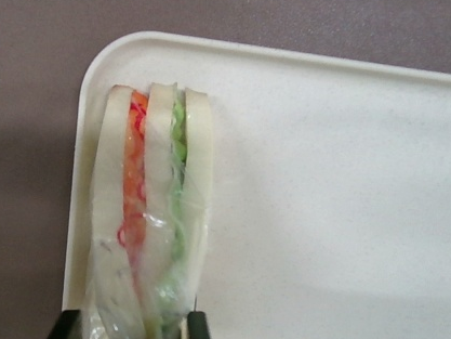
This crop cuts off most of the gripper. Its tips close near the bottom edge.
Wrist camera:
how to center the jaws on the sandwich @ [147, 203]? left or right, up or down, how much
I need it in inches. 0.2 to the right and 2.0 up
How far forward until the jaws are level with the sandwich @ [147, 203]? I need it in inches. Number only. 0.2
